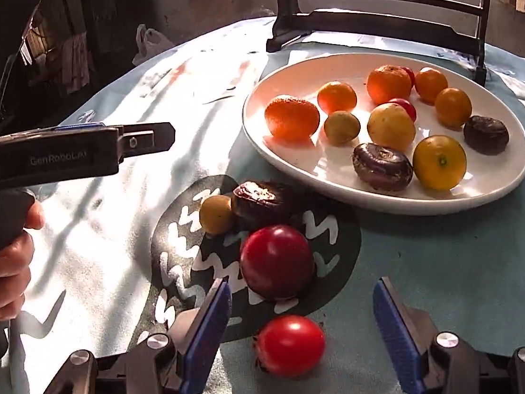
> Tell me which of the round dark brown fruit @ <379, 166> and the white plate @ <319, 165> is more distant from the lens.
I'd go with the white plate.
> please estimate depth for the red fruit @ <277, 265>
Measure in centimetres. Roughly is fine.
Roughly 14 centimetres.
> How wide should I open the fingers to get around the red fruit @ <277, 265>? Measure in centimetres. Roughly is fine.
Approximately 4 centimetres.
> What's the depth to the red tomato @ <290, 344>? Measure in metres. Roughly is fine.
Somewhere near 0.11 metres.
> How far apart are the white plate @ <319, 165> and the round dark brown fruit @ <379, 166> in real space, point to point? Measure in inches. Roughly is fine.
About 2 inches apart.
